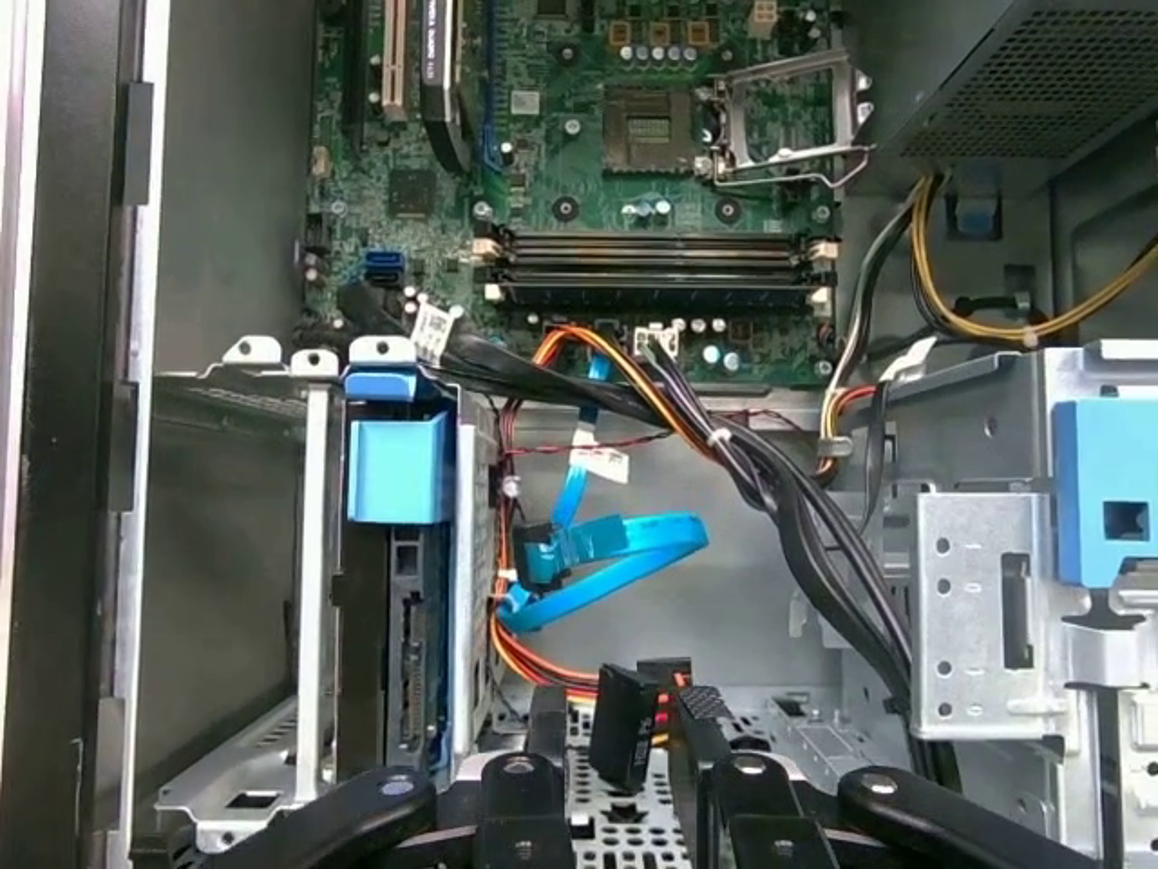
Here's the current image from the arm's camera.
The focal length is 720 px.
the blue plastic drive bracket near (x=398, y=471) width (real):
27 mm.
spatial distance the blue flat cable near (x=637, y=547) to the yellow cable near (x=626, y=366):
79 mm.
